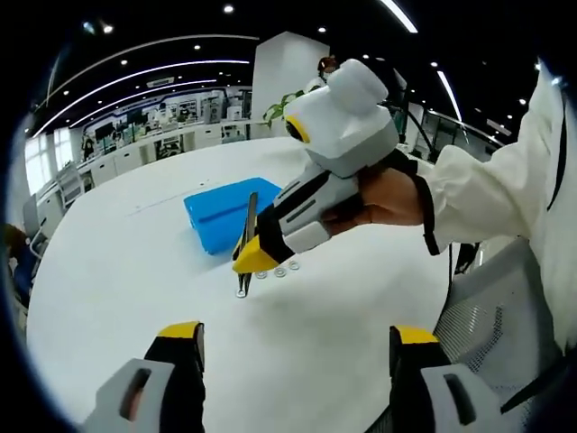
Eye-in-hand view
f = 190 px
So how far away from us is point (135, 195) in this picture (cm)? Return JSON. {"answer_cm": 41.6}
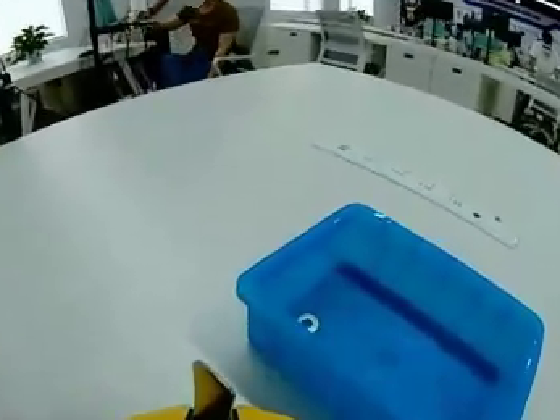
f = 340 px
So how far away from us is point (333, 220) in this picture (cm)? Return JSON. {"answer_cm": 23.2}
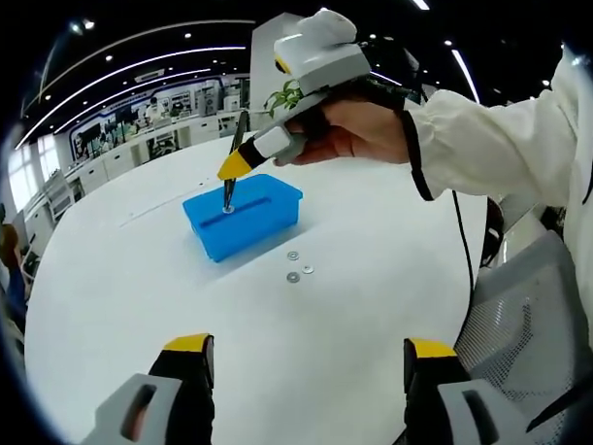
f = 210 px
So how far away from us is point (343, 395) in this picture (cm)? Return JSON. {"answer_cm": 13.1}
